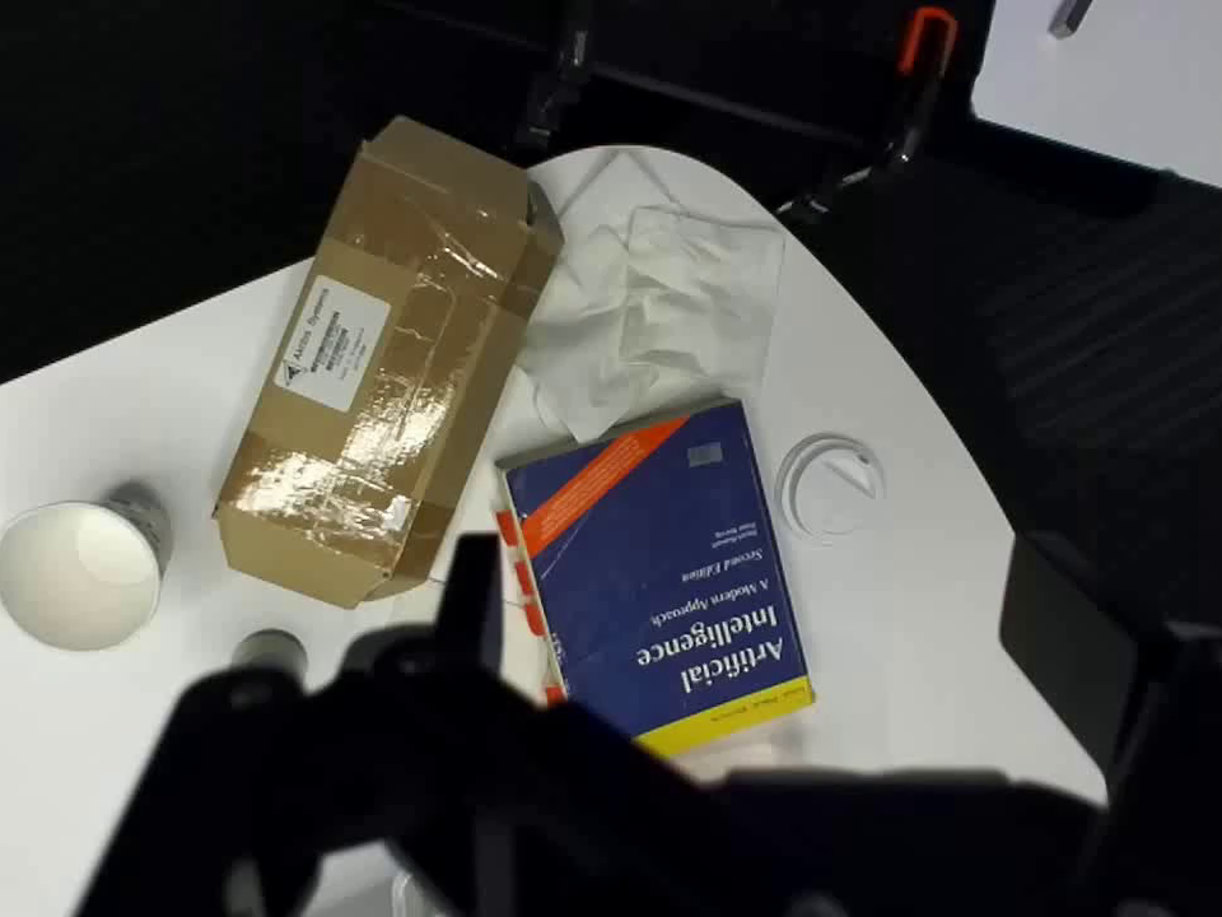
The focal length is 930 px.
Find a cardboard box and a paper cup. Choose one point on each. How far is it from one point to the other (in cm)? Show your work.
Cardboard box: at (441, 246), depth: about 61.2 cm
Paper cup: at (78, 564), depth: about 61.9 cm
Gap in the image plane: about 32.0 cm
Depth gap = 61.9 - 61.2 = 0.7 cm
Straight-line distance = sqrt(gap in the image plane^2 + depth gap^2) = sqrt(32.0^2 + 0.7^2) = 32.0 cm
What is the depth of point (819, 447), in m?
0.73
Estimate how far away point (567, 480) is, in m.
0.66
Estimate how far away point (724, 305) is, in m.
0.71
